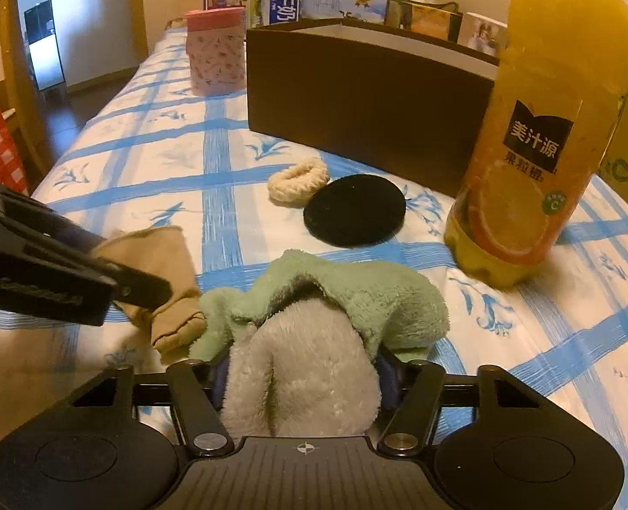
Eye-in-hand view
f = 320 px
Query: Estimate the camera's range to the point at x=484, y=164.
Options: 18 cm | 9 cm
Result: 18 cm
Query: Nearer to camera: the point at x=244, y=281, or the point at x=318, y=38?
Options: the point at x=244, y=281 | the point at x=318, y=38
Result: the point at x=244, y=281
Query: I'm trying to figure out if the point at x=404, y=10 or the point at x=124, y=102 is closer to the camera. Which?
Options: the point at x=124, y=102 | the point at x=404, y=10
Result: the point at x=124, y=102
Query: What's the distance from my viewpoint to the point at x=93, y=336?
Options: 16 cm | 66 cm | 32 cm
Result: 16 cm
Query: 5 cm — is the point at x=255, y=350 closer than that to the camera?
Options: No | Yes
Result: No
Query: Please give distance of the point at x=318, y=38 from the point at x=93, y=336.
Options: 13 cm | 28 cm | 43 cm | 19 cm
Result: 28 cm
